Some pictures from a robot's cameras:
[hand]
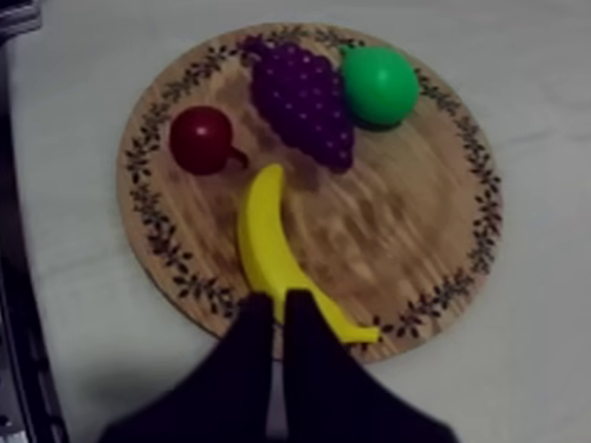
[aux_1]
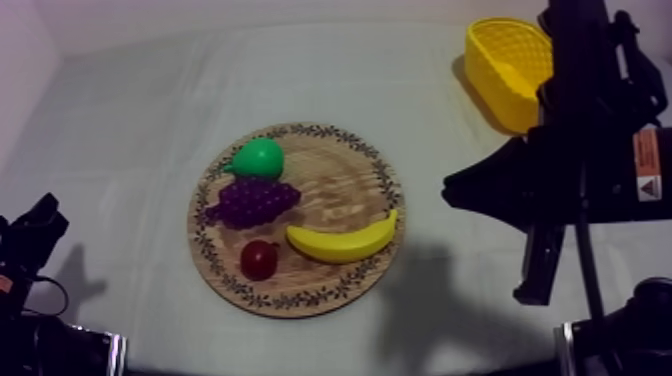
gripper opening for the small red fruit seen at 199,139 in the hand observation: 4.7 cm.
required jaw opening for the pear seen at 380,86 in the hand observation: 5.9 cm.
